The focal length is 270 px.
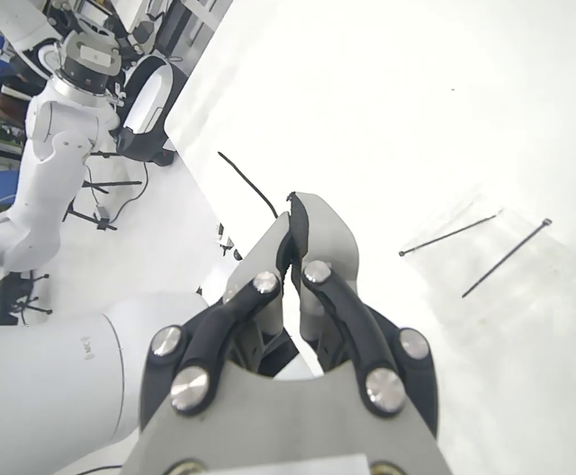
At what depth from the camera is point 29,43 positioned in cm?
119.0

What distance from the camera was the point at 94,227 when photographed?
2.784 metres

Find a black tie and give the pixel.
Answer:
(246, 182)

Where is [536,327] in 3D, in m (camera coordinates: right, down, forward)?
(0.213, 0.076, 0.216)

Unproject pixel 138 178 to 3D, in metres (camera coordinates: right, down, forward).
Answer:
(-1.318, -0.542, 2.257)

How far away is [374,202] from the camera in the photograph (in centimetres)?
30.8

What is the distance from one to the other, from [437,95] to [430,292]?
0.731ft

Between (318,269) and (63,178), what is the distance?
60.2 centimetres

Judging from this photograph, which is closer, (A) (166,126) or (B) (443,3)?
(B) (443,3)

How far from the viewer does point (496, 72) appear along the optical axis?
0.793 ft

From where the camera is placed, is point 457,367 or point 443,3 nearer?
point 457,367

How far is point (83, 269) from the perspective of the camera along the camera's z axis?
2848mm

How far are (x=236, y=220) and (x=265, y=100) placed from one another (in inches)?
8.76

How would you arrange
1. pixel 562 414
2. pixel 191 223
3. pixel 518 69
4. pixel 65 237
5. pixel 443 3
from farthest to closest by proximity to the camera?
pixel 65 237 → pixel 191 223 → pixel 443 3 → pixel 518 69 → pixel 562 414

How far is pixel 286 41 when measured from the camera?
42.2cm

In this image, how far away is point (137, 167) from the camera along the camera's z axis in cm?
230.4

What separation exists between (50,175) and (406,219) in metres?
0.608

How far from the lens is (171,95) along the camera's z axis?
157.1 centimetres
